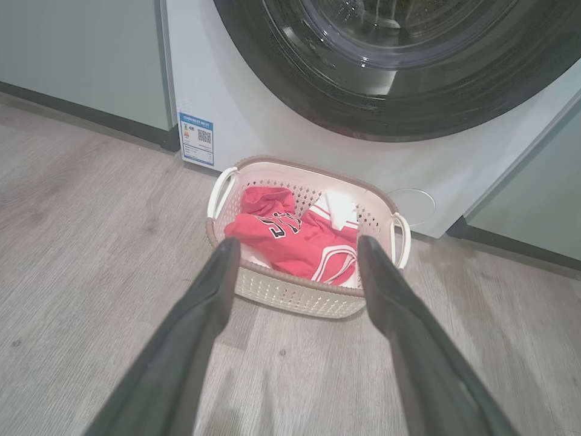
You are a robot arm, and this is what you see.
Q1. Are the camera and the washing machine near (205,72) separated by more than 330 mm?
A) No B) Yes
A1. B)

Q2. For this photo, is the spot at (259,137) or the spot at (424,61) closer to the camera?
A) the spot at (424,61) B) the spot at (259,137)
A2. A)

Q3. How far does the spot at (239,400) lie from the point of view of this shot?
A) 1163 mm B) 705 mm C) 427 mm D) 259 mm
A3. C)

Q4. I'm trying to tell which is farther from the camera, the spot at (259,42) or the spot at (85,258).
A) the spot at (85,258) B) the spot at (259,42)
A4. A)

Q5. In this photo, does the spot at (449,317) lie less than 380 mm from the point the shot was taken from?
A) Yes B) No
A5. B)

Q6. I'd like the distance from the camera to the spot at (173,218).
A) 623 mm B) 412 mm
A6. A)

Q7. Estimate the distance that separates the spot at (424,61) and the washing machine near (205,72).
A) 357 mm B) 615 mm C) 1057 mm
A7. A)

